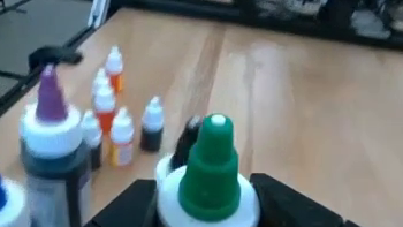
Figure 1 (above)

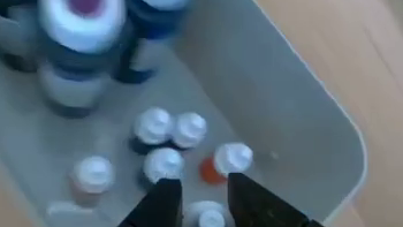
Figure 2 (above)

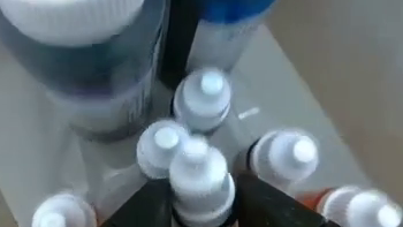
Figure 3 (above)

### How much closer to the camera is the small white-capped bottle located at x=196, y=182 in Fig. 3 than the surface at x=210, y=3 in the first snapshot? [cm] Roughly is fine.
57 cm.

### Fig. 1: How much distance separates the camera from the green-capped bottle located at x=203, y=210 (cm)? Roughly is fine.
9 cm.

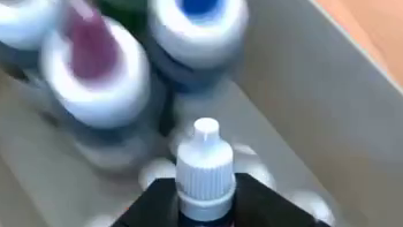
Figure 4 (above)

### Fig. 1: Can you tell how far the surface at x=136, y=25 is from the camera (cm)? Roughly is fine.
57 cm.

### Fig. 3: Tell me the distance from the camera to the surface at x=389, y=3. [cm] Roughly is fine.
12 cm.

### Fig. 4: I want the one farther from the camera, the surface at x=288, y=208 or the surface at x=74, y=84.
The surface at x=74, y=84.

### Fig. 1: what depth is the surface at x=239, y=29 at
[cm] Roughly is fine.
62 cm.

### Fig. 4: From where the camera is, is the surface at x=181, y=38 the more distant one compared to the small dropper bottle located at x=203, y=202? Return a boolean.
True

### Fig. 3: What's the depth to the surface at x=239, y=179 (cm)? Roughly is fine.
10 cm.

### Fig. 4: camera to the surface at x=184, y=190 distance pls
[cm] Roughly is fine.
9 cm.

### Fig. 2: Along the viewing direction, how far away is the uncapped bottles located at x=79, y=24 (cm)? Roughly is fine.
15 cm.

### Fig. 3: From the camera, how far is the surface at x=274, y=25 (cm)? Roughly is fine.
15 cm.

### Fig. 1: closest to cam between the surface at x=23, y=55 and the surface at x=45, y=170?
The surface at x=45, y=170.

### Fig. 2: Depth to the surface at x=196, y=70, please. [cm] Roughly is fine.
25 cm.

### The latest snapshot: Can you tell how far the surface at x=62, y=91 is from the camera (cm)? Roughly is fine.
11 cm.

